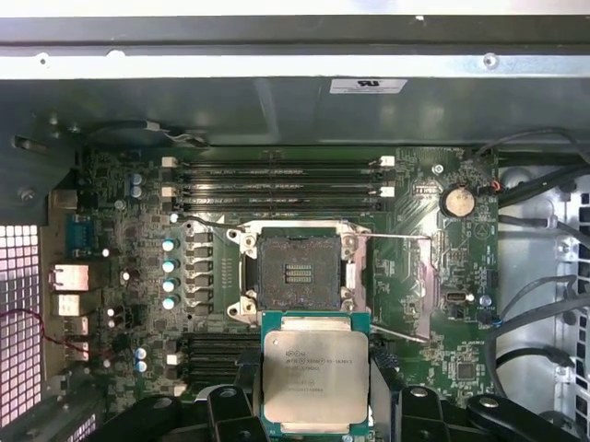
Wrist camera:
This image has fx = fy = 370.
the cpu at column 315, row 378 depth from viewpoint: 14.7 cm
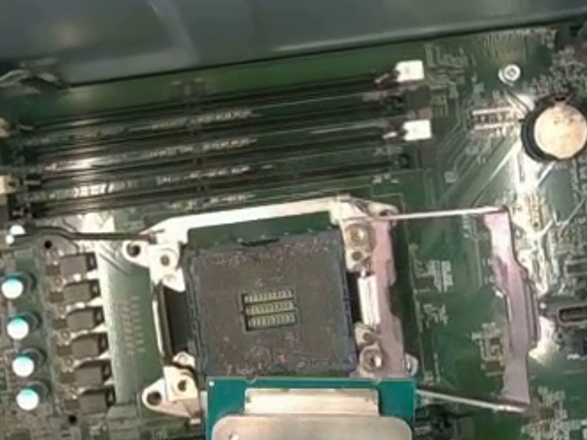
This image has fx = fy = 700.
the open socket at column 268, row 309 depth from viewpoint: 26.1 cm
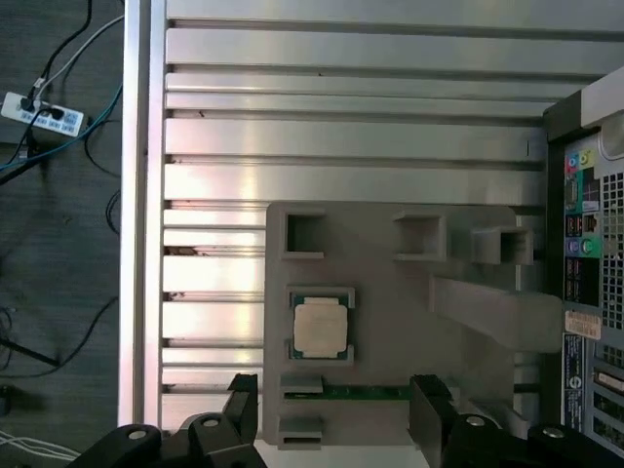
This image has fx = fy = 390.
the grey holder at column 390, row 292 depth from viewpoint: 33.0 cm
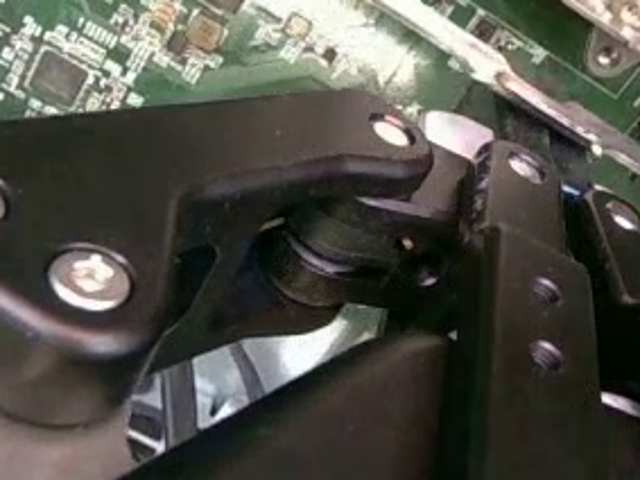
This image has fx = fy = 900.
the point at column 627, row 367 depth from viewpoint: 9.9 cm
